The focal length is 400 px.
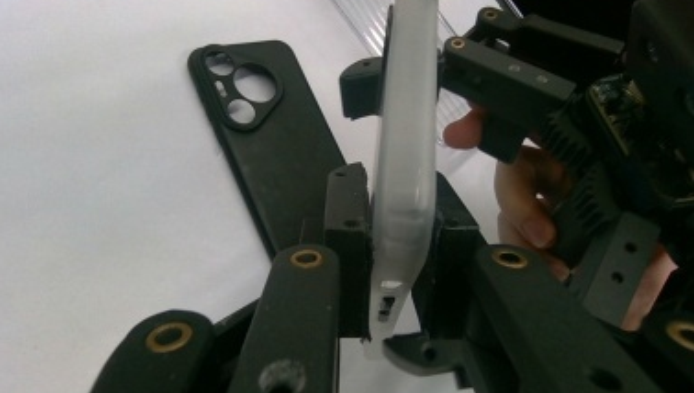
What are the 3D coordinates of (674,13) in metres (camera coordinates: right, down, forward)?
(0.098, -0.054, 0.119)

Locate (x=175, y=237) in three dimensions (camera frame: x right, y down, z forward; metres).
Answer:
(-0.095, 0.023, 0.219)

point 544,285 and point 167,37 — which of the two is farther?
point 167,37

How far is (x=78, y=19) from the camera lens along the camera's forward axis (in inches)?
9.12

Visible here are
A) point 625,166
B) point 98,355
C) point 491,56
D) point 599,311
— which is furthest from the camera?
point 98,355

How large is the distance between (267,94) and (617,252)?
22.5 centimetres

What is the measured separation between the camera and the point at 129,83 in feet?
0.768

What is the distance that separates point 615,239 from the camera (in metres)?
0.122

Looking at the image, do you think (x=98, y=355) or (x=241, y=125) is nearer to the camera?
(x=98, y=355)

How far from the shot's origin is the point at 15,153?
19.6cm

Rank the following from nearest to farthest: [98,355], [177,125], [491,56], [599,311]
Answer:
[599,311] < [491,56] < [98,355] < [177,125]

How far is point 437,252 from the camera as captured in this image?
3.11 inches

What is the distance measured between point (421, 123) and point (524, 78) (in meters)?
0.087

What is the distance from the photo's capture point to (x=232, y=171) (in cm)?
24.6

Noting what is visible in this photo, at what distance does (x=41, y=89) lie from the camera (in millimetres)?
211

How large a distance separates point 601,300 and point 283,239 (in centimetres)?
16.7

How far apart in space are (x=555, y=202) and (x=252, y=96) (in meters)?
0.196

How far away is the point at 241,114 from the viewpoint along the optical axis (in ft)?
0.851

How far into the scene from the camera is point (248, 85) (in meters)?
0.272

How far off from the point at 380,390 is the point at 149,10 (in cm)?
28.5

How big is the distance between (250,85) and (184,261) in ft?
0.417

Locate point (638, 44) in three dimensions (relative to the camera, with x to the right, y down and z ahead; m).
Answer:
(0.097, -0.050, 0.132)

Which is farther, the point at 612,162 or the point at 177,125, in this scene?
the point at 177,125
